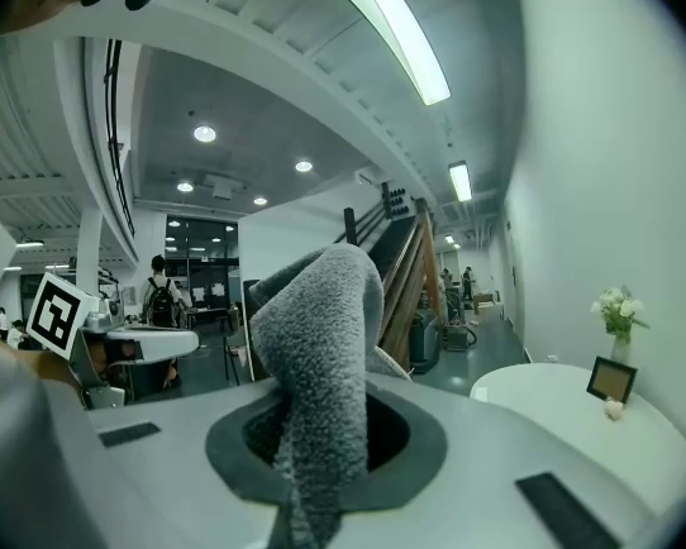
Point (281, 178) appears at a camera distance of 567.4 centimetres.
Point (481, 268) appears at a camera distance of 484.6 centimetres.
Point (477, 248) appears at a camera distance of 487.1 centimetres.
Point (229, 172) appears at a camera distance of 483.4 centimetres.
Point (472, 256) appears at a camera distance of 498.1 centimetres.
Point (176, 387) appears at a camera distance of 178.1 centimetres.
